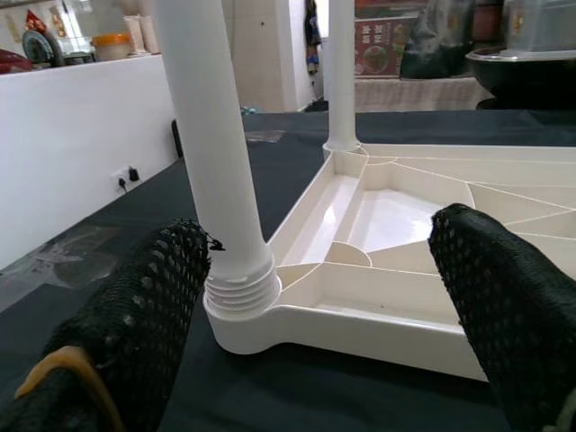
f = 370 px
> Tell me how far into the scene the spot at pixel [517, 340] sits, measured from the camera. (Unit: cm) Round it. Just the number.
7
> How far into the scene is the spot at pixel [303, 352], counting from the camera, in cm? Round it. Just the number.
23
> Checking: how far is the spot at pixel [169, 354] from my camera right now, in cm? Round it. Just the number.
7
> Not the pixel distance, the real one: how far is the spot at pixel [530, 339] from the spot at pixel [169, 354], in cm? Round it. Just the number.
7
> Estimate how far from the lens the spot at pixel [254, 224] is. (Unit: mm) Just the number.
209
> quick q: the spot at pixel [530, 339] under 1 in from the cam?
nope
